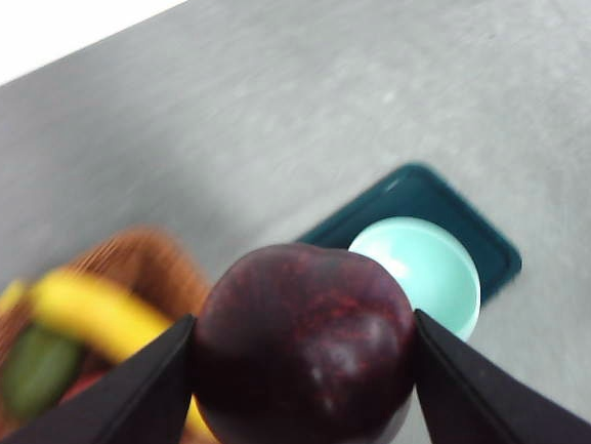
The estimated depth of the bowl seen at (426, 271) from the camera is 17.5 in.
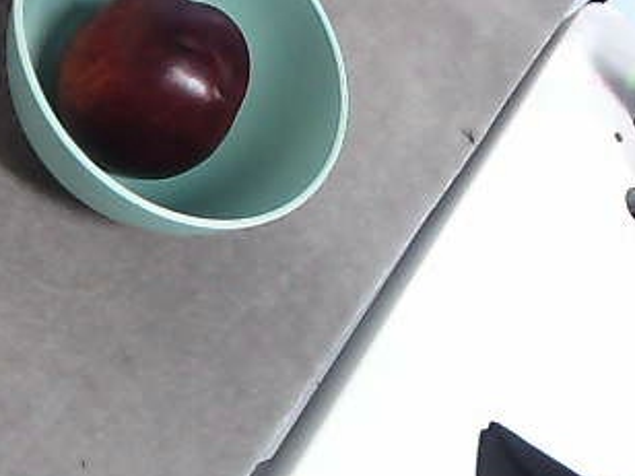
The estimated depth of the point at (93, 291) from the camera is 12.4 in.
